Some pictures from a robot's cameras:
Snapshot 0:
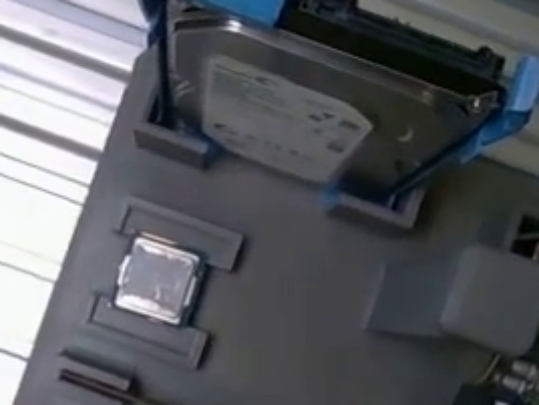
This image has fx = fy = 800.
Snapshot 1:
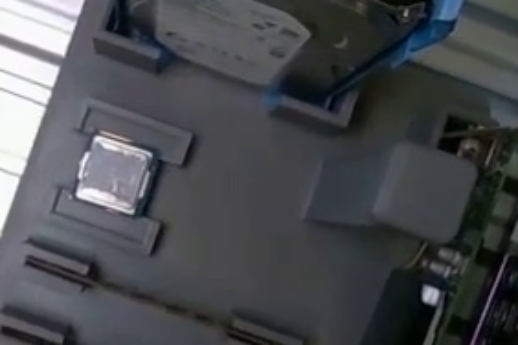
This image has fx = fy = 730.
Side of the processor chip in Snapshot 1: left.
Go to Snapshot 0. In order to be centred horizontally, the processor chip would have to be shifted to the right.
